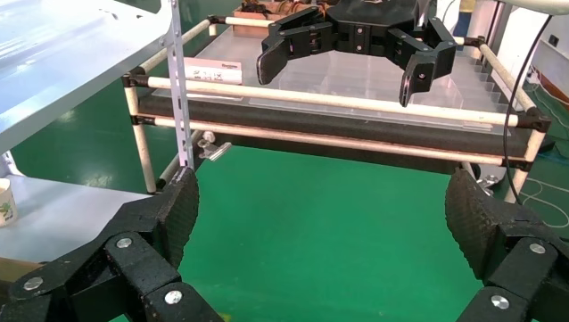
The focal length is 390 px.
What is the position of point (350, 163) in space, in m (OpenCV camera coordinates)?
(0.140, 0.006, 0.820)

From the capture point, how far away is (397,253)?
61.7 cm

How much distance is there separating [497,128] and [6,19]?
104.8 centimetres

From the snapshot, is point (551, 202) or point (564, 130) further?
point (564, 130)

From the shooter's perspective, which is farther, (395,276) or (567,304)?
(395,276)

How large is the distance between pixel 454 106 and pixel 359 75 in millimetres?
308

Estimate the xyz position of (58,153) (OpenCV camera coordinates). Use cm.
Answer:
(-135.6, -4.3, 238.6)

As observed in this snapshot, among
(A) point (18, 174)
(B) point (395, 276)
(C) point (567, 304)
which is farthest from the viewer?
(A) point (18, 174)

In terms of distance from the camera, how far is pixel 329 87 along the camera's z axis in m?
1.13

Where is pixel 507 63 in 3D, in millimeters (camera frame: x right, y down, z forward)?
(962, -419, 1615)

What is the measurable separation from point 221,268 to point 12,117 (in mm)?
332

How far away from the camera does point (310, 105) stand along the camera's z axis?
1.07 m

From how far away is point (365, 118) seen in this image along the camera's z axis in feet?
3.37

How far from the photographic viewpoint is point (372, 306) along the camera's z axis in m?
0.54

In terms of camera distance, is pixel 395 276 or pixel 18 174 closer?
pixel 395 276

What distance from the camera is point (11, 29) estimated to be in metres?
0.55

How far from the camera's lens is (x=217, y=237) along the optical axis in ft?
2.08

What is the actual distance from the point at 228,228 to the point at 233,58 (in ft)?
2.66

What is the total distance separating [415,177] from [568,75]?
3013 millimetres

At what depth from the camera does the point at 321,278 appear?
0.57 metres

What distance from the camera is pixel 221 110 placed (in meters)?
1.05

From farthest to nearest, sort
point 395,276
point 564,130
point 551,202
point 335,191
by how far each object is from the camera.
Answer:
1. point 564,130
2. point 551,202
3. point 335,191
4. point 395,276

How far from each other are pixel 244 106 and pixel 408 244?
60.7cm
